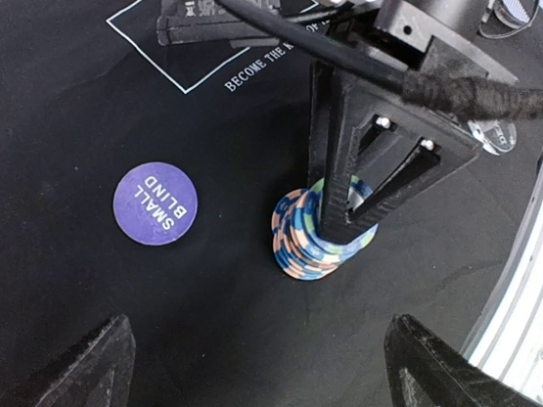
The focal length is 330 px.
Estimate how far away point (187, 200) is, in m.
0.180
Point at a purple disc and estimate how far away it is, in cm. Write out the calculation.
Location: (155, 205)
Edge pixels: (113, 203), (197, 203)
Size in pixels = 197 - 113 = 84 px
Actual size: about 4.7 cm
Distance = focal length * actual size / size in pixels = 330 * 4.7 / 84 = 18.5 cm
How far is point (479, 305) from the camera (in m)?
0.189
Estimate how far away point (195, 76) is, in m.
0.212
